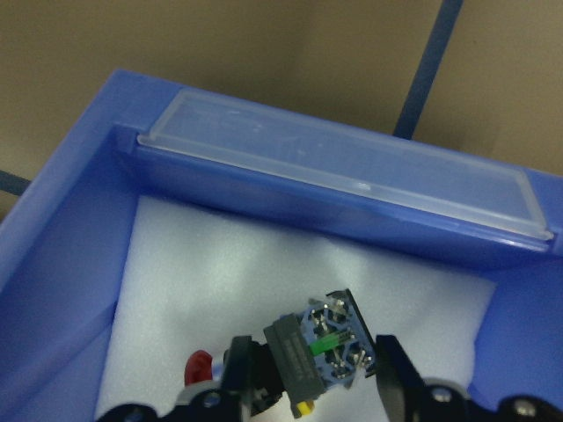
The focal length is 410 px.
[INFO] point x=260, y=396 camera distance: 6.1 inches
[INFO] point x=113, y=15 camera distance: 8.2 inches
[INFO] point x=176, y=120 camera distance: 6.0 inches
[INFO] point x=267, y=122 camera distance: 6.3 inches
[INFO] point x=325, y=304 camera distance: 6.7 inches
[INFO] point x=3, y=372 camera distance: 4.6 inches
[INFO] estimated depth of point x=133, y=155: 5.9 inches
